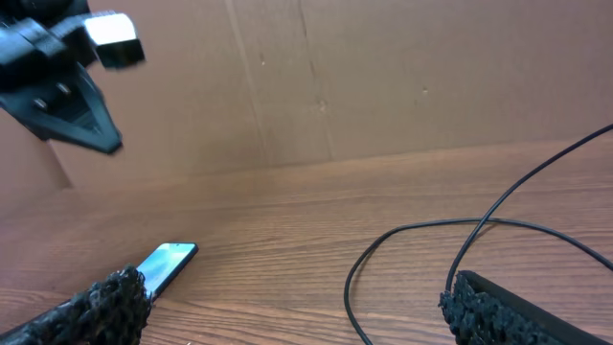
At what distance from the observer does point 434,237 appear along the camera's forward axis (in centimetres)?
37.3

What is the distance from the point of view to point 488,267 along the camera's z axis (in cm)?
31.4

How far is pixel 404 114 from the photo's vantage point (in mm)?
576

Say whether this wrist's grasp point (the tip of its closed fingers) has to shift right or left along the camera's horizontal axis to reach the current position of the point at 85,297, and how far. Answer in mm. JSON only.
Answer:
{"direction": "left", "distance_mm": 50}

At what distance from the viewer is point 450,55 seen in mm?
513

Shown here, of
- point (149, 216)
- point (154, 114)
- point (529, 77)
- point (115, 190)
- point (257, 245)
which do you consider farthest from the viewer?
point (115, 190)

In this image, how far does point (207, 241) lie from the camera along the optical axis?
19.17 inches

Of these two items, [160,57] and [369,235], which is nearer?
[369,235]

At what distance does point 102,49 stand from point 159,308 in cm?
29.5

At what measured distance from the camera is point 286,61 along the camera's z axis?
0.598 m

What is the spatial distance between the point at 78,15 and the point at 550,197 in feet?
1.910

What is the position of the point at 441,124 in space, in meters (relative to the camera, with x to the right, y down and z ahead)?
(0.250, -0.086, 0.564)

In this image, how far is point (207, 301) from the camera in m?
0.368

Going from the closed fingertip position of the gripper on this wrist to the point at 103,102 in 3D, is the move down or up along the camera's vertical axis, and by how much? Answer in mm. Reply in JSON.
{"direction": "up", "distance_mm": 96}

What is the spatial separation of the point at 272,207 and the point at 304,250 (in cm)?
14.3

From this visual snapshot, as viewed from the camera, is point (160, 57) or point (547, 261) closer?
point (547, 261)

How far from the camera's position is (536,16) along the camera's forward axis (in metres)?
0.459

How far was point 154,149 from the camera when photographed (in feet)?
2.578

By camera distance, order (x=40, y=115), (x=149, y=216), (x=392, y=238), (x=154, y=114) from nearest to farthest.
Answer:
(x=40, y=115) < (x=392, y=238) < (x=149, y=216) < (x=154, y=114)

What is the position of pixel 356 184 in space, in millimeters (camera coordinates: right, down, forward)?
(92, 23, 539)

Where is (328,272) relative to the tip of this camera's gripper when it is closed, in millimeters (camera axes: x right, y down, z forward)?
(29, 84, 269)

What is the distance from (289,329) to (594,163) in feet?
1.532

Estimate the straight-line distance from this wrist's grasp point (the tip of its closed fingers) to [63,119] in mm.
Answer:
276

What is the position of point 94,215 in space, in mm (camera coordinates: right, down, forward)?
(-478, 100, 703)

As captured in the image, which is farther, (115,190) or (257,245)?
(115,190)

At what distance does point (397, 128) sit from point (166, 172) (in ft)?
1.919

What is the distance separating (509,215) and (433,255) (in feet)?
0.385
